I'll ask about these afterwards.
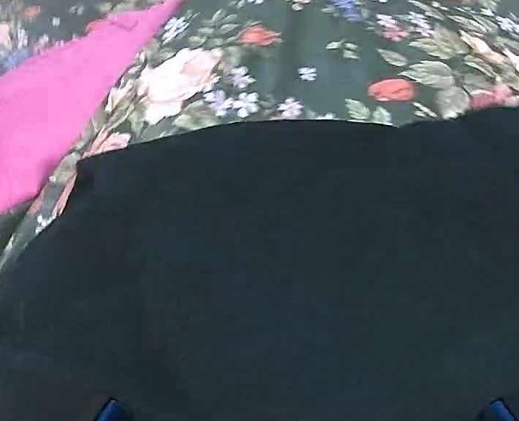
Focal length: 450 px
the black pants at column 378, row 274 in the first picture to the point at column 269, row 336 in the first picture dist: 4 centimetres.
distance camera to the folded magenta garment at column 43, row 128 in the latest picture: 34 centimetres.
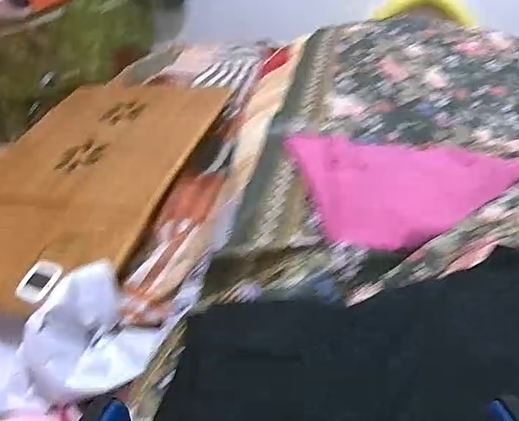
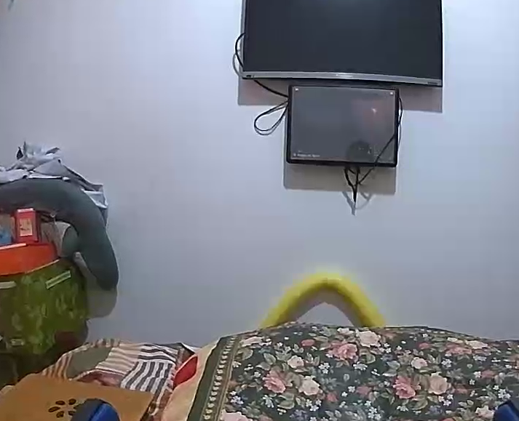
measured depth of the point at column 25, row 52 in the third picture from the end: 41 centimetres.
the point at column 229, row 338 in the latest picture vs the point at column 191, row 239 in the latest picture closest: The point at column 229, row 338 in the latest picture.
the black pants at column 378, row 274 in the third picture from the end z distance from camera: 14 centimetres.
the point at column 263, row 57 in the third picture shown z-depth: 159 centimetres.
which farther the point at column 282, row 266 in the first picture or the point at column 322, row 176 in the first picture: The point at column 322, row 176 in the first picture.
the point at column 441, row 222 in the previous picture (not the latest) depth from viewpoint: 43 centimetres.
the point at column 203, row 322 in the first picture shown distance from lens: 15 centimetres.
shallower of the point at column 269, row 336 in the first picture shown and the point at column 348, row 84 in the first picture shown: The point at column 269, row 336 in the first picture shown.
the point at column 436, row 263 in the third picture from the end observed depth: 14 centimetres.
